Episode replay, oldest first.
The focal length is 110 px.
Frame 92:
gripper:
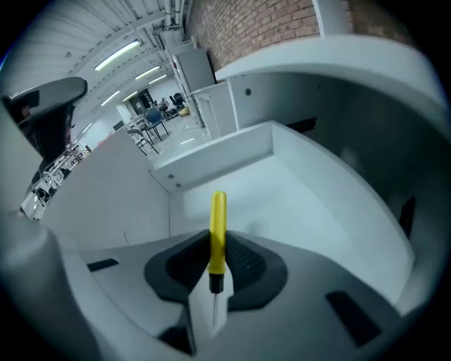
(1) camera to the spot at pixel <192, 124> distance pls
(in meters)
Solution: 2.54
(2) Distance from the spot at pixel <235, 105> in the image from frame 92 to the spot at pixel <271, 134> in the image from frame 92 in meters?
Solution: 0.11
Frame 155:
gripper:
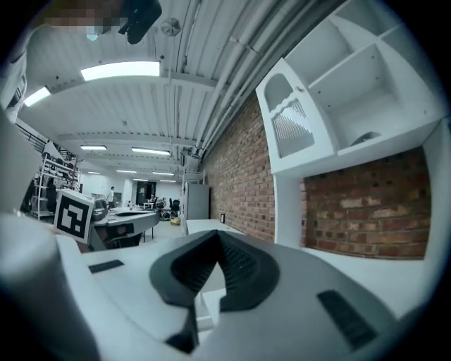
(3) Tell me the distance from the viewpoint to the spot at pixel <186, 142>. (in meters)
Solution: 3.00
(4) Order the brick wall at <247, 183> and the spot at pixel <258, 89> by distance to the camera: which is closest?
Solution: spot at pixel <258, 89>
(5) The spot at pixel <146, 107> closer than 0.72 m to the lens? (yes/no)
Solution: no
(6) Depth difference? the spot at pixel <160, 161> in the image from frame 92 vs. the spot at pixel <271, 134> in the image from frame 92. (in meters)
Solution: 1.49
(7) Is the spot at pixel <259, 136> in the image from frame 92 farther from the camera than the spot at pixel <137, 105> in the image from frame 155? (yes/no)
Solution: no
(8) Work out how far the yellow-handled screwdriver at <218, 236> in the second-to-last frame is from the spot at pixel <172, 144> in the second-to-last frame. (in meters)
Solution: 2.36
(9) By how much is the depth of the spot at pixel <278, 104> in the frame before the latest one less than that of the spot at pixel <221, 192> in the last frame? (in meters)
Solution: 1.83
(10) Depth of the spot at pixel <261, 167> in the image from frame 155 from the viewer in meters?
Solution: 1.05
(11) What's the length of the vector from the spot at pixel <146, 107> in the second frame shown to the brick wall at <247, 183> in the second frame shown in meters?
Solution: 2.51
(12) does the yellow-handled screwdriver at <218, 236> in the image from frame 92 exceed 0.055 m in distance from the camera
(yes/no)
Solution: yes
